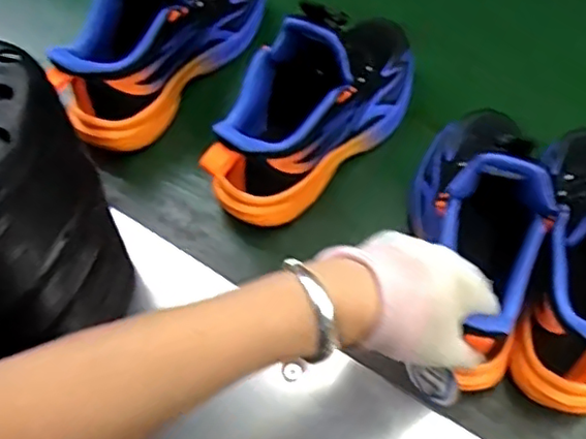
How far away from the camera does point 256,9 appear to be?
0.666 m

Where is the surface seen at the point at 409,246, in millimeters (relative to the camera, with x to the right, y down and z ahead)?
(70, 16, 378)

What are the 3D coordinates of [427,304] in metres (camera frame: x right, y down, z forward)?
(0.075, 0.047, 0.350)

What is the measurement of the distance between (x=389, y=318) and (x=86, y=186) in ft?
0.672

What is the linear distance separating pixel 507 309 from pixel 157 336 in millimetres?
236

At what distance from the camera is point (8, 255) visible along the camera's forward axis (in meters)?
0.364

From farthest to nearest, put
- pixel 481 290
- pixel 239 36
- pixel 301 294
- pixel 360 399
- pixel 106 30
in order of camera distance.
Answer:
pixel 239 36 → pixel 106 30 → pixel 360 399 → pixel 481 290 → pixel 301 294

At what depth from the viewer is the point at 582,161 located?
51.3cm

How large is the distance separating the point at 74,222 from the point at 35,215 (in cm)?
4.3

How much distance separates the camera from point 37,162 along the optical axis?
13.69 inches

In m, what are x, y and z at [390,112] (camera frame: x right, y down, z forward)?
(0.091, -0.100, 0.589)

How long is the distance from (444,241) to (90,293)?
242 millimetres

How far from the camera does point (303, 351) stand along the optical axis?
326mm

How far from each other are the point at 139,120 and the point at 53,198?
227 millimetres

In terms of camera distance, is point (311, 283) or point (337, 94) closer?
point (311, 283)

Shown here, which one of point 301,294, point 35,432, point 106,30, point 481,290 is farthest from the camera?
point 106,30

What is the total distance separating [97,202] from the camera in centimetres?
43.2

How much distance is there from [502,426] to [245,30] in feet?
1.472

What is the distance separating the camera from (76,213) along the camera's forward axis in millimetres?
405

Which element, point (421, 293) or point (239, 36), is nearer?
point (421, 293)

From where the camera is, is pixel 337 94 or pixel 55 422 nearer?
pixel 55 422

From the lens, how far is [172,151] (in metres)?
0.627

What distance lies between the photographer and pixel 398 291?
34.1 cm
